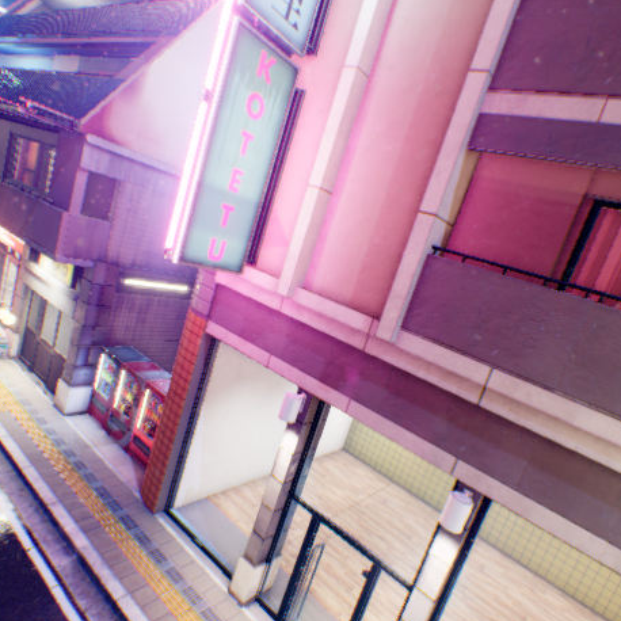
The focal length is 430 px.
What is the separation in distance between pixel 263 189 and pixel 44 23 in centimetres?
1732

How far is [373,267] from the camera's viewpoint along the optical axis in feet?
21.2

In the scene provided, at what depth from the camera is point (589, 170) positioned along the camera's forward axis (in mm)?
5895

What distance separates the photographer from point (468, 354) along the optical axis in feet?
17.6

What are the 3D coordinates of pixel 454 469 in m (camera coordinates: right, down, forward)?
(1.90, 2.11, 5.56)

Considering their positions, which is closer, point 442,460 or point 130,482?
point 442,460

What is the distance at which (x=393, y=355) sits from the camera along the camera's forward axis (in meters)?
6.07

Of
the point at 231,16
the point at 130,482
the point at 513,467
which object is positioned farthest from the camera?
the point at 231,16

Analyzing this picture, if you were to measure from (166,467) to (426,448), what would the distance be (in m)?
5.84

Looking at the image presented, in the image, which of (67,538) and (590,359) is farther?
(67,538)

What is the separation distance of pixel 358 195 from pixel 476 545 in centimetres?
1056

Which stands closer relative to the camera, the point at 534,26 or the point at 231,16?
the point at 534,26

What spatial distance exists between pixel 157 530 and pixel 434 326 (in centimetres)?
719

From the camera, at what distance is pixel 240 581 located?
25.1 feet

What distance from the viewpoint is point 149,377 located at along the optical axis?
10985 millimetres

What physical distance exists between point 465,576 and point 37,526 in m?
9.66

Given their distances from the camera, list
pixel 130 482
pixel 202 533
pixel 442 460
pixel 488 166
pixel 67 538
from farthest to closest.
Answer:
pixel 130 482 > pixel 202 533 > pixel 67 538 > pixel 488 166 > pixel 442 460

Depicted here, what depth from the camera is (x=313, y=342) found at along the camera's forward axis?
7055 millimetres

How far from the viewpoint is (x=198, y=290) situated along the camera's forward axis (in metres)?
8.80

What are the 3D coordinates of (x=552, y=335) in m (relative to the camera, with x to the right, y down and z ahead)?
(2.73, 0.30, 4.84)

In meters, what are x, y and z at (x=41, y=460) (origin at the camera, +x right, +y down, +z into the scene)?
(-6.15, 3.46, 9.84)

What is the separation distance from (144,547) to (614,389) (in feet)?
27.5

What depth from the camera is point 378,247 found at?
6427 millimetres
